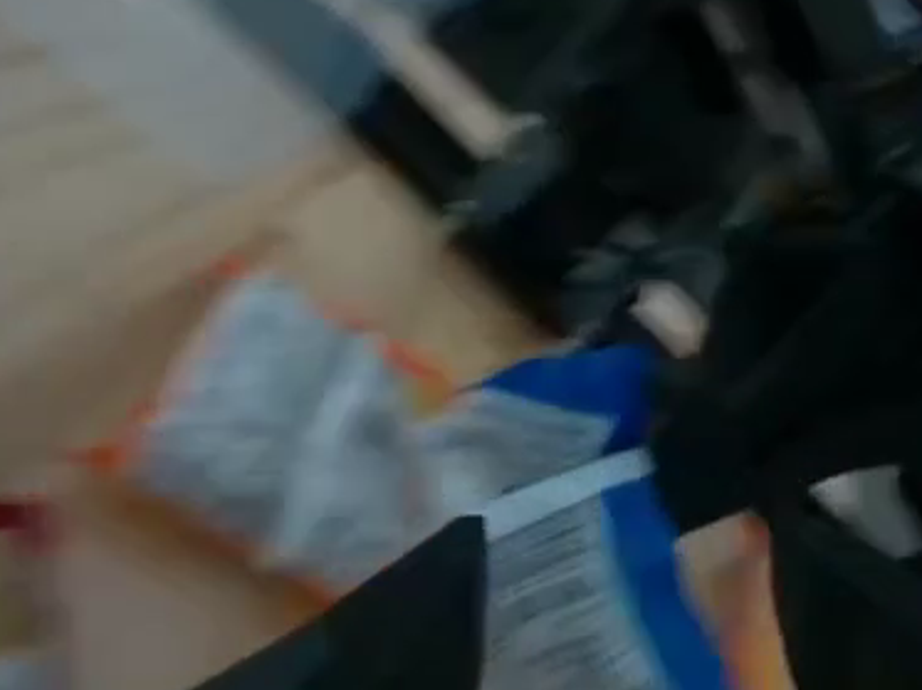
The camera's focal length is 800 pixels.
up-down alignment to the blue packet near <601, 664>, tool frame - down by 49 mm
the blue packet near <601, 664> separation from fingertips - 65 mm
